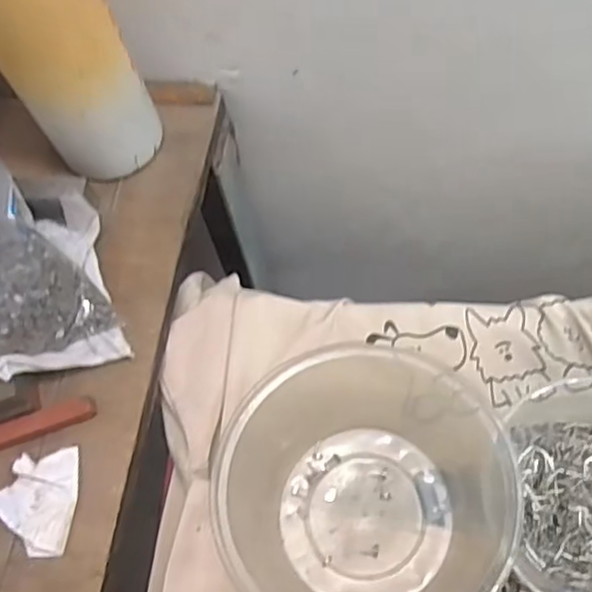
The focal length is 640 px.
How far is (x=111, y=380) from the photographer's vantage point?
38.1cm

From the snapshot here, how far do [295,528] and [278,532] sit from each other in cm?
1.1

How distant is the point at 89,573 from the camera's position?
33.7 cm

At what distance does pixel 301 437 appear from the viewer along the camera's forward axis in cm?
37.7

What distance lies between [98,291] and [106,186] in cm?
8.3

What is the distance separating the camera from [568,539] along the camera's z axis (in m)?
0.34

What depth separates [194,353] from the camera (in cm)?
41.2

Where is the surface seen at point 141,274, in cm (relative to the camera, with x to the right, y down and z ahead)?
(-9.7, -1.4, 40.8)

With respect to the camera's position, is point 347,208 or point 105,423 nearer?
point 105,423

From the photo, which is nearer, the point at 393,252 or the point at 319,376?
the point at 319,376

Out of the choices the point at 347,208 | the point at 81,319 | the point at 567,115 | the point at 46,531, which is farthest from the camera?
the point at 347,208

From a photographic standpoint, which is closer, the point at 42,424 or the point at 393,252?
the point at 42,424

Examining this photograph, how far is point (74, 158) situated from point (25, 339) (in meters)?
0.13

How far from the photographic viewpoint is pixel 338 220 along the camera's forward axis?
2.123 ft

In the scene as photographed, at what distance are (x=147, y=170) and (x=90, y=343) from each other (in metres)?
0.13

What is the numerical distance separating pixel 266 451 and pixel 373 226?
1.115 feet

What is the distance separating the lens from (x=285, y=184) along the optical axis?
0.61 meters

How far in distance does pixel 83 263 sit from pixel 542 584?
1.063 feet

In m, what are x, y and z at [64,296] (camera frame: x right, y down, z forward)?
(-0.130, 0.000, 0.370)

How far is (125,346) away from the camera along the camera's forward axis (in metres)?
0.38

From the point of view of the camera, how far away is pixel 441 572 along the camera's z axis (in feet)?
1.15

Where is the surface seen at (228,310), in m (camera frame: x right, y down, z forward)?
(-0.044, 0.010, 0.422)

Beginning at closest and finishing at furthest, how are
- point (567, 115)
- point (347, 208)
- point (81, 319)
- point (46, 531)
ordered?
point (46, 531) → point (81, 319) → point (567, 115) → point (347, 208)
